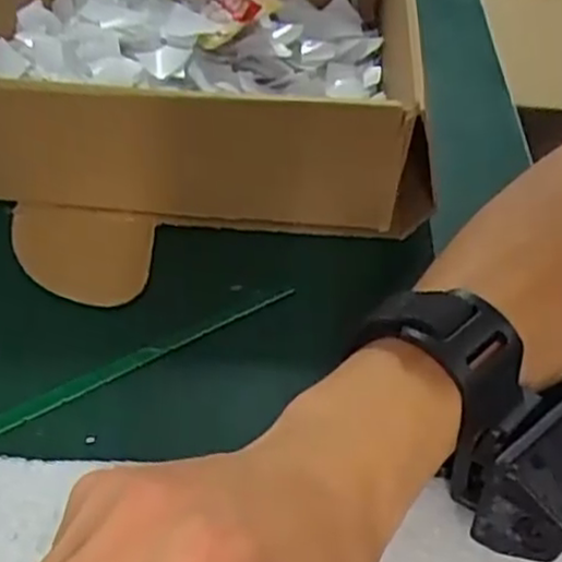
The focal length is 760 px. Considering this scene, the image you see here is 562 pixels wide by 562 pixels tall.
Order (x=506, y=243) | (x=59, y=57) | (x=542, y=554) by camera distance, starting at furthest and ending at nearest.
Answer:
(x=59, y=57) → (x=506, y=243) → (x=542, y=554)

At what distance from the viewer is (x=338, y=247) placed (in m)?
0.368

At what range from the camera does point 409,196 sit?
352 millimetres

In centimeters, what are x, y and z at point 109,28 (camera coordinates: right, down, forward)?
(-9.3, -13.6, 42.2)

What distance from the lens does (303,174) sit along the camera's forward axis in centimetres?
34.2

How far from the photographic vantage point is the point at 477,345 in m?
0.253

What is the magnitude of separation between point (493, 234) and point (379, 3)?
264 mm

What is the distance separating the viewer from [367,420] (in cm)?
23.6

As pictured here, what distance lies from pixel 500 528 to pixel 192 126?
0.198 meters

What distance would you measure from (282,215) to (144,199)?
2.57 inches

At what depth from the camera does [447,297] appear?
0.263 m

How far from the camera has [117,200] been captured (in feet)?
1.190

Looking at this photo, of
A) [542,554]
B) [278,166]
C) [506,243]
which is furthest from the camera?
[278,166]

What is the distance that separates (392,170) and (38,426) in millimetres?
182

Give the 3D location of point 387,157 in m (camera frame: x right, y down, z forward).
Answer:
(0.046, -0.053, 0.332)

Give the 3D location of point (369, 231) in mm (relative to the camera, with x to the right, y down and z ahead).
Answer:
(43, -23, 368)

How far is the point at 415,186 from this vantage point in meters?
0.348

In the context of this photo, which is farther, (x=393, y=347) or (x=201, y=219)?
(x=201, y=219)

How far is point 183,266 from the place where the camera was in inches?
13.81

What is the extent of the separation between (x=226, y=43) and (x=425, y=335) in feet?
0.778

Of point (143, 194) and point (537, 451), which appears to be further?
point (143, 194)

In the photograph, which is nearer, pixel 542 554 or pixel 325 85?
pixel 542 554

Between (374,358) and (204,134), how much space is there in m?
0.129
